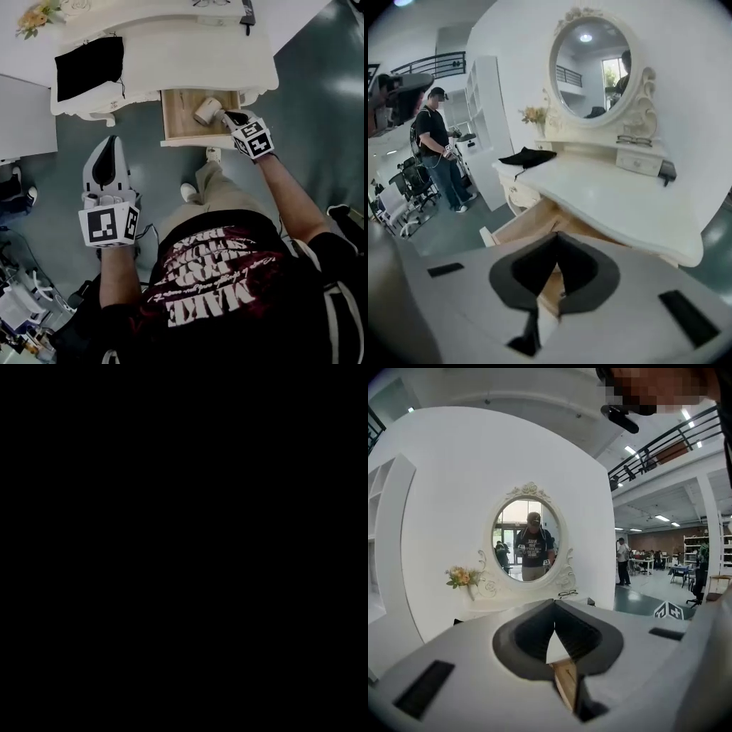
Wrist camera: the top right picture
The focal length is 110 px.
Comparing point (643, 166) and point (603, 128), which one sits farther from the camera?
point (603, 128)

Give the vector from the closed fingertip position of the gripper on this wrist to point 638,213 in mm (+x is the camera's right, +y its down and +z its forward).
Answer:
(210, 25, 97)

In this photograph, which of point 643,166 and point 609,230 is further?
point 643,166

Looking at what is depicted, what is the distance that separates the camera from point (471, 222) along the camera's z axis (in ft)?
3.98

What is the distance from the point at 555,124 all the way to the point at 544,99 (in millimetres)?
195

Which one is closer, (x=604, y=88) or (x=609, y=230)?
(x=609, y=230)

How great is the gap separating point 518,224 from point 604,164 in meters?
0.41

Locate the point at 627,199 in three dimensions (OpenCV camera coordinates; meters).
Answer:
(0.208, 0.050, 0.248)

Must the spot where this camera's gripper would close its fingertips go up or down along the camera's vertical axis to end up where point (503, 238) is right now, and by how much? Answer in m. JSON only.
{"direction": "down", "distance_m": 0.118}

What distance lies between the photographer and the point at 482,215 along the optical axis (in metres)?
1.31

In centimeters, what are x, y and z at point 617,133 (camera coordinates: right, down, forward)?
(31.0, -22.8, 41.9)

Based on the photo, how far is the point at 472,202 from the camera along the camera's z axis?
160.2 centimetres

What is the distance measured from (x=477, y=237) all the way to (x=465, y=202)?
2.932 feet

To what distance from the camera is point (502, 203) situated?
145.2cm

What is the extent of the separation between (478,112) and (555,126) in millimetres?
1170

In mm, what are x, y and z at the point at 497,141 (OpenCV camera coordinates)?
(-630, -477, 1182)

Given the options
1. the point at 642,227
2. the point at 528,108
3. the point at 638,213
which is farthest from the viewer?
the point at 528,108

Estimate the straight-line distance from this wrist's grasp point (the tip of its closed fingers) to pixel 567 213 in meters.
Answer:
0.31

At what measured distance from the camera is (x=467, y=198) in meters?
1.62

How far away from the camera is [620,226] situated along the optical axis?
194 mm

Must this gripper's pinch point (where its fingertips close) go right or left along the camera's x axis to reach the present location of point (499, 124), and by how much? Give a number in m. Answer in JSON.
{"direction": "left", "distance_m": 0.602}

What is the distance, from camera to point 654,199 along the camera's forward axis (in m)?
0.22

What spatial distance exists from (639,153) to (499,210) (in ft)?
5.04

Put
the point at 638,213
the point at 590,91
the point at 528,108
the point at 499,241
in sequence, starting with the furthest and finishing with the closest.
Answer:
1. the point at 528,108
2. the point at 590,91
3. the point at 499,241
4. the point at 638,213

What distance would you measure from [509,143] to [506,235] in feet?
4.07

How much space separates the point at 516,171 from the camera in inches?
19.23

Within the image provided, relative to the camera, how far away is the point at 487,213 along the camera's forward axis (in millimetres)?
1342
